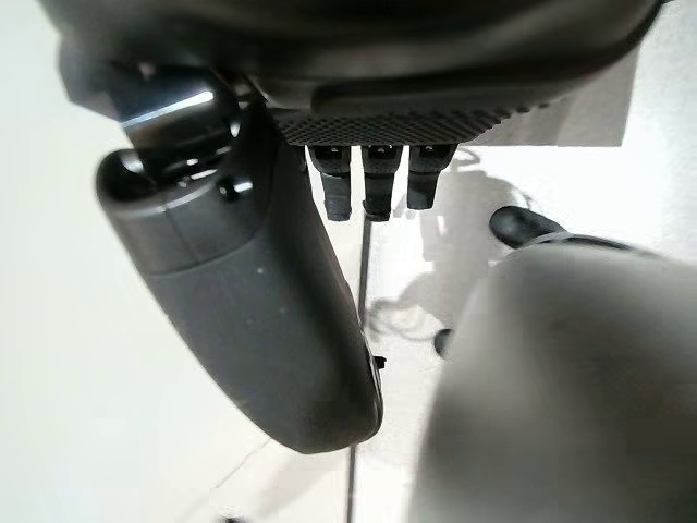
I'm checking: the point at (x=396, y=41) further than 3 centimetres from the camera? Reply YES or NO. YES
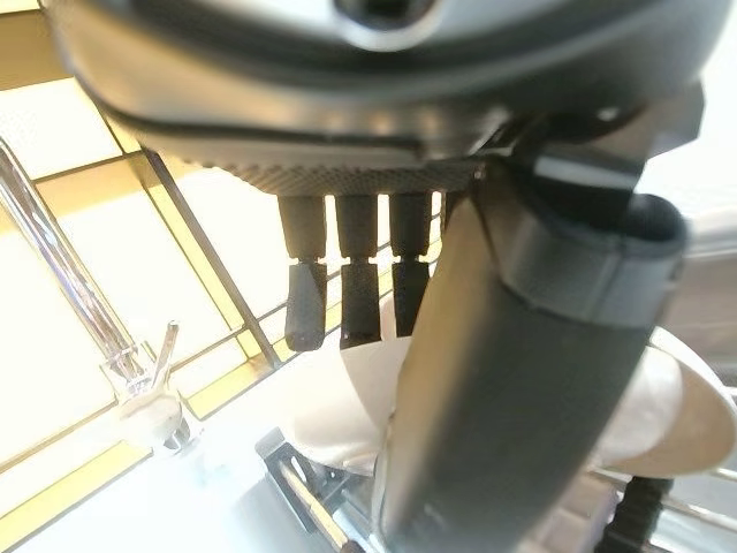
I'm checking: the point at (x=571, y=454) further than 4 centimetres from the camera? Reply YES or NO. YES
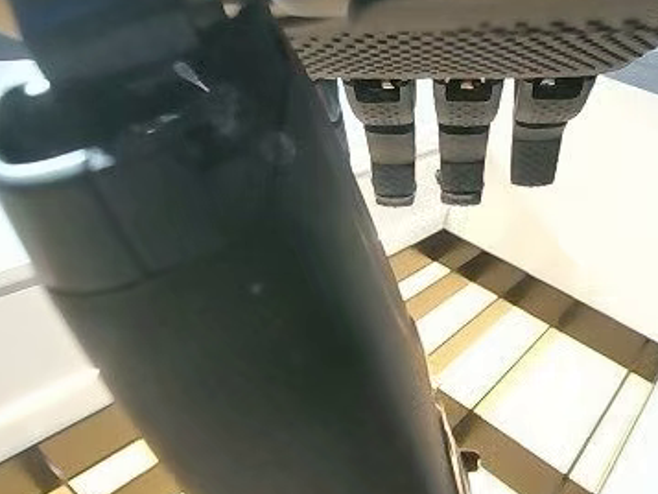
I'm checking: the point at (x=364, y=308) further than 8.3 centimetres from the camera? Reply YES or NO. NO
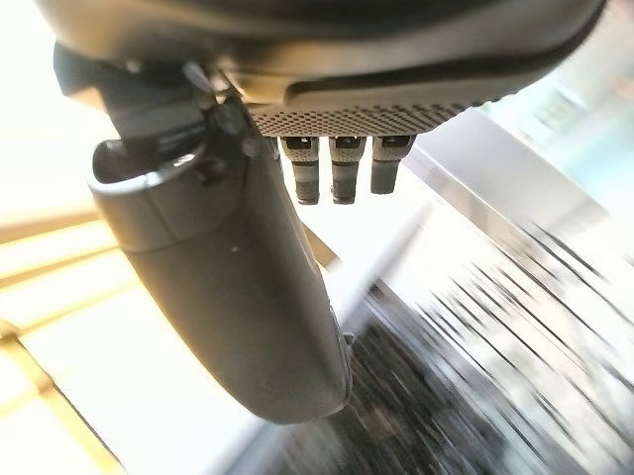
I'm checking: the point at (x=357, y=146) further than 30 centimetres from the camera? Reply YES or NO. NO
